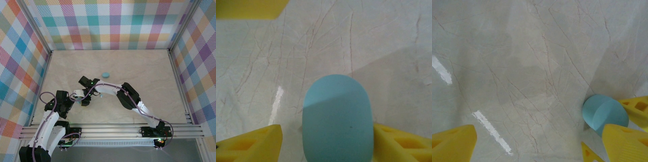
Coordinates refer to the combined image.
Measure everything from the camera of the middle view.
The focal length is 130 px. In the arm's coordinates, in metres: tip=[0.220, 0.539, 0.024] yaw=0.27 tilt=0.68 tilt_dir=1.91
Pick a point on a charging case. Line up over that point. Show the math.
Charging case: pixel (337, 121)
Spot straight below the gripper: (324, 131)
Offset right in the picture ≈ 0.009 m
Offset up in the picture ≈ 0.009 m
Picture right, in the arm's axes = (cos(yaw), sin(yaw)) = (cos(0.27), sin(0.27)) = (0.964, 0.267)
Picture up, in the arm's axes = (-sin(yaw), cos(yaw)) = (-0.267, 0.964)
Move = offset right · picture right + offset up · picture up = 0.009 · (0.964, 0.267) + 0.009 · (-0.267, 0.964) = (0.006, 0.011) m
New position = tip + move = (0.220, 0.539) + (0.006, 0.011) = (0.226, 0.550) m
Length of the move = √(0.006² + 0.011²) = 0.013 m
Lined up already (within 0.02 m)? 0.013 < 0.02, so yes
